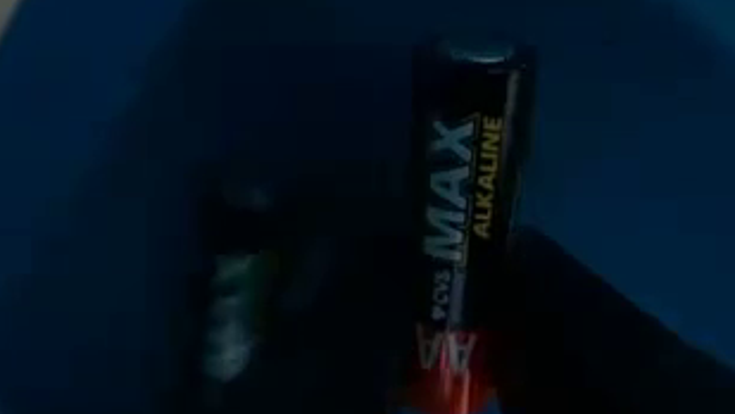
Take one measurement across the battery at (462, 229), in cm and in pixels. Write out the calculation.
Actual size ≈ 1.1 cm
Opposite edges: (412, 227), (510, 232)
Apparent size = sqrt((510 - 412)^2 + (232 - 227)^2) = 98 px
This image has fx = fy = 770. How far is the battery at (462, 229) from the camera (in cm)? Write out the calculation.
Depth = focal length * actual size / apparent size = 770 * 1.1 / 98 = 8.6 cm
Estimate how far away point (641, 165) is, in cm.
12.7
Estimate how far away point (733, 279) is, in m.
0.14
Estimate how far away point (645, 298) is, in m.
0.14
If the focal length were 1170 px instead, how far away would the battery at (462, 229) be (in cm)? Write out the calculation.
Depth = focal length * actual size / apparent size = 1170 * 1.1 / 98 = 13.1 cm
